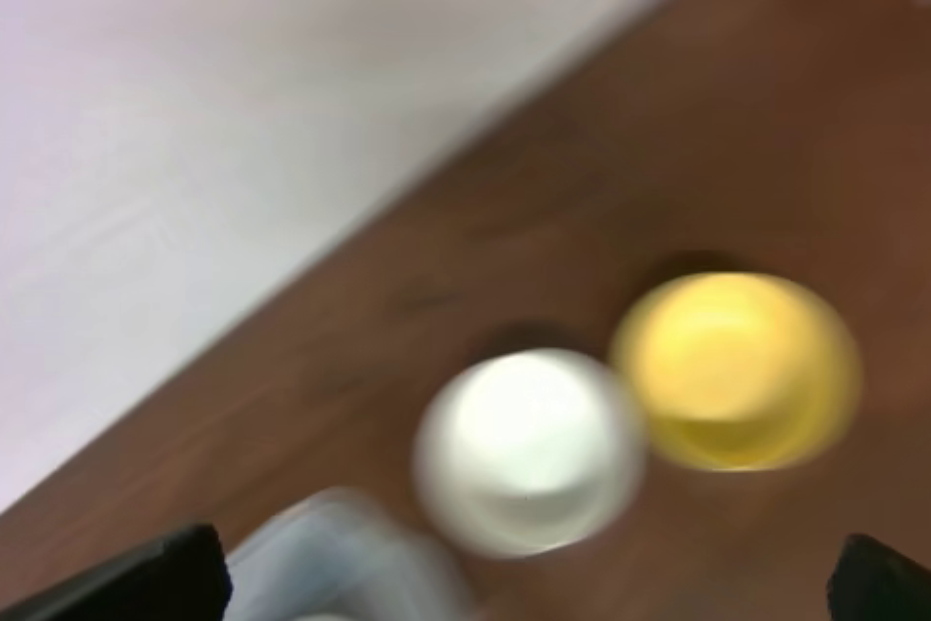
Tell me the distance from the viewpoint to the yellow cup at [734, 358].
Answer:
40.5 centimetres
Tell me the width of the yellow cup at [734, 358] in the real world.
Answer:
14.5 centimetres
